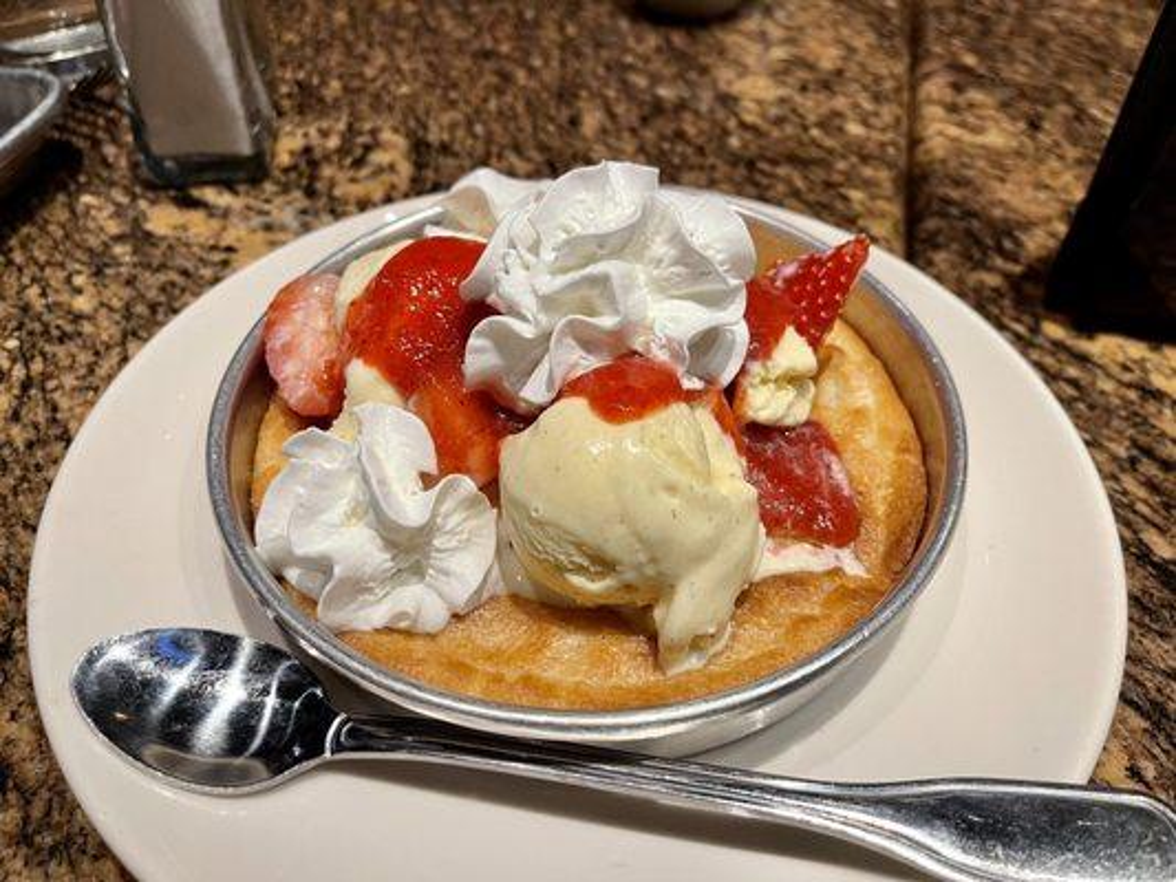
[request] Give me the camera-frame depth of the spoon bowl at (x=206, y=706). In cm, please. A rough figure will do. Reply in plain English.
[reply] From the lens, the spoon bowl at (x=206, y=706) is about 35 cm away.
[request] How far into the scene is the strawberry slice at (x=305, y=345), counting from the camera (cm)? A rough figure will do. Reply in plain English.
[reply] From where the picture was taken, the strawberry slice at (x=305, y=345) is about 39 cm away.
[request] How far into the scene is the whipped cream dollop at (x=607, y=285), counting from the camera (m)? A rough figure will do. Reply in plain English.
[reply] The camera is separated from the whipped cream dollop at (x=607, y=285) by 0.36 m.
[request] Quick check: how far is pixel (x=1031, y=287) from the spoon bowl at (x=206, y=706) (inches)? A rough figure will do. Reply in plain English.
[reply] Measured in 3D, the distance from pixel (x=1031, y=287) to the spoon bowl at (x=206, y=706) is 11 in.
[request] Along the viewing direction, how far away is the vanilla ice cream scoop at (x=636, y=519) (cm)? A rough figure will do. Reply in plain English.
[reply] The vanilla ice cream scoop at (x=636, y=519) has a depth from the camera of 34 cm.
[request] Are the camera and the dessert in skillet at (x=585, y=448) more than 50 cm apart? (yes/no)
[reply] No
